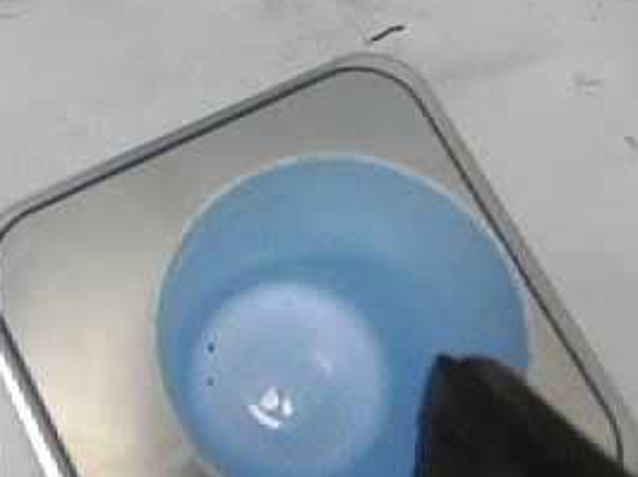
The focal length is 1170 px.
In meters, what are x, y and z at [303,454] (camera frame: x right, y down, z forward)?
(-0.004, 0.054, 0.303)

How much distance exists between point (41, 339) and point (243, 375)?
0.174 ft

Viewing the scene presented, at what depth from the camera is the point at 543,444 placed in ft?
0.327

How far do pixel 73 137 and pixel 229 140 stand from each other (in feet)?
0.202

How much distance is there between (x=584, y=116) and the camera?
1.279ft

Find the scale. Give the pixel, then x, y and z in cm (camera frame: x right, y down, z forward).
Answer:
(56, 312), at (-6.9, 2.0, 30.5)

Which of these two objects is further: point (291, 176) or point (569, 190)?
point (569, 190)

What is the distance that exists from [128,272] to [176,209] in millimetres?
21

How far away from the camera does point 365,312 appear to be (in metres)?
0.302

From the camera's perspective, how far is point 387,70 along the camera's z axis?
339 millimetres

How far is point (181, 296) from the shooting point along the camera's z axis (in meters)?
0.244

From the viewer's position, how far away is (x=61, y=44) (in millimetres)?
365

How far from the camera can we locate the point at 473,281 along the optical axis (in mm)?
246

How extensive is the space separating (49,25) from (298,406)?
14.9cm

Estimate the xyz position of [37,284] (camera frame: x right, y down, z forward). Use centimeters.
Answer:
(-7.4, 1.2, 30.6)

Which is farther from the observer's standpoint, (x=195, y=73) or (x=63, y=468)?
(x=195, y=73)

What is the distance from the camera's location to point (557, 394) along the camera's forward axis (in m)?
0.323

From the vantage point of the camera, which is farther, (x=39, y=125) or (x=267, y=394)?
(x=39, y=125)
